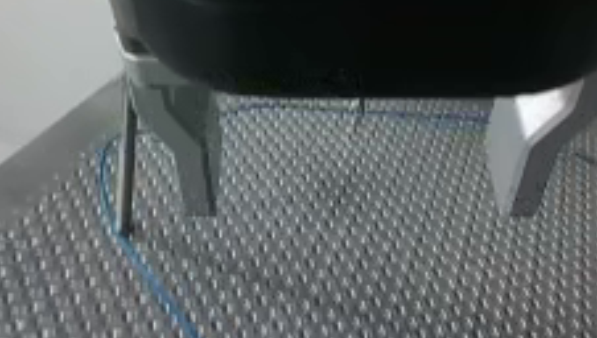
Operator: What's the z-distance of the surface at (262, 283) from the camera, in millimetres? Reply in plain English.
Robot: In camera coordinates, the surface at (262, 283) has a depth of 617 millimetres.
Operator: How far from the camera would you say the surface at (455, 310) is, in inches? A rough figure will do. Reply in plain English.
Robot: Along the camera's viewing axis, the surface at (455, 310) is 25 inches out.
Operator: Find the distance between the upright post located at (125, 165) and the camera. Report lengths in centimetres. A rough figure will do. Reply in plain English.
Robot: Measured from the camera, the upright post located at (125, 165) is 61 centimetres away.
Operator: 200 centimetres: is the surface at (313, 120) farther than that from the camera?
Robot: No
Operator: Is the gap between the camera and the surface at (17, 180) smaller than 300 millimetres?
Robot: No
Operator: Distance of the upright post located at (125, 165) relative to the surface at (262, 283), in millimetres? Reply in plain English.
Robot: The surface at (262, 283) and the upright post located at (125, 165) are 138 millimetres apart.
